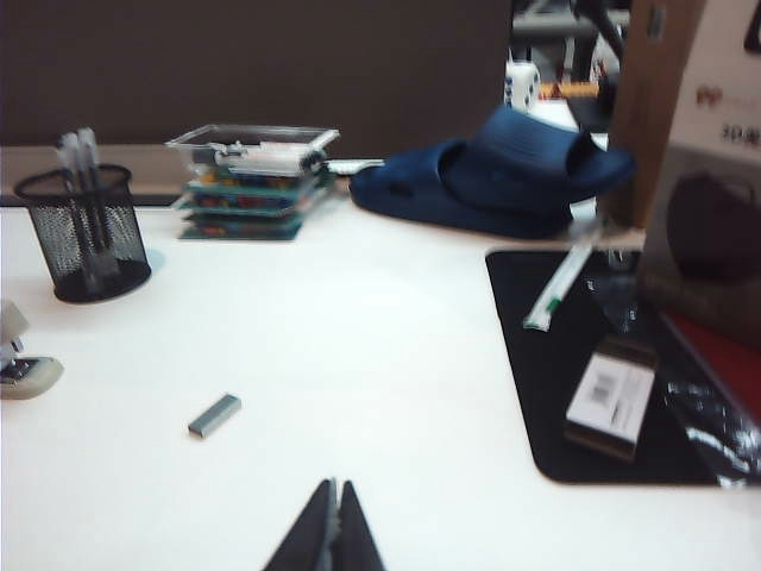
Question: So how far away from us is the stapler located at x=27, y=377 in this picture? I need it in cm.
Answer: approximately 37.1 centimeters

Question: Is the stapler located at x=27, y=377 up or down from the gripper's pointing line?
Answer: down

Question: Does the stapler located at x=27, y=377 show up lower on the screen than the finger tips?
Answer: no

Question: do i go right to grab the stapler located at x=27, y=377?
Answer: no

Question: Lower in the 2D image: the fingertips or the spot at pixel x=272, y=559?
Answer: the spot at pixel x=272, y=559

